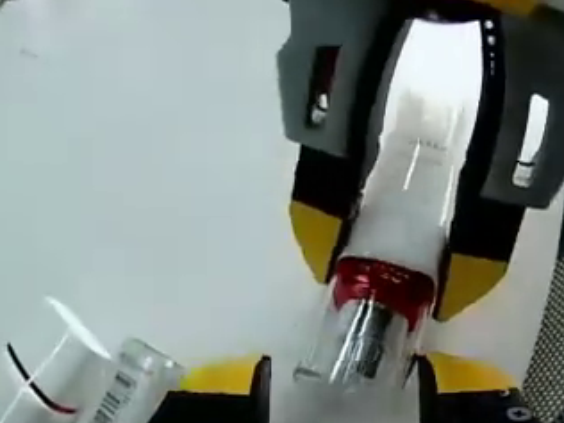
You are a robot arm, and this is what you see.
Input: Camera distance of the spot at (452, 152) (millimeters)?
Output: Somewhere near 154mm.
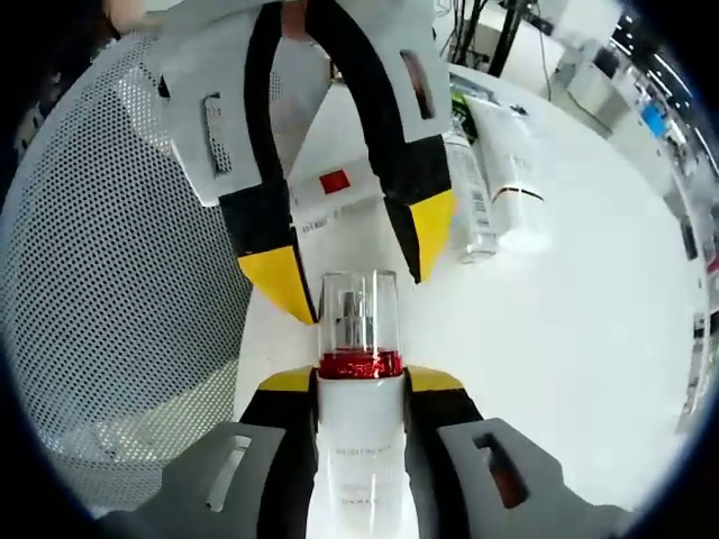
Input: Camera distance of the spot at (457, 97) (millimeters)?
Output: Somewhere near 202mm.
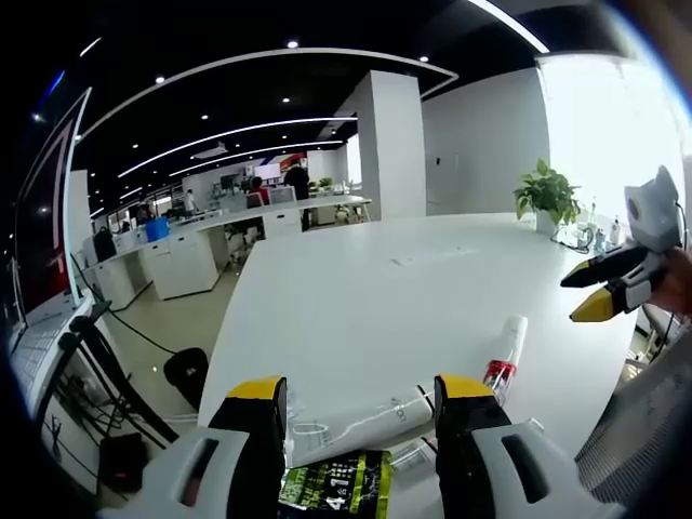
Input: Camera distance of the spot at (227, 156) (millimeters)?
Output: Somewhere near 4478mm.
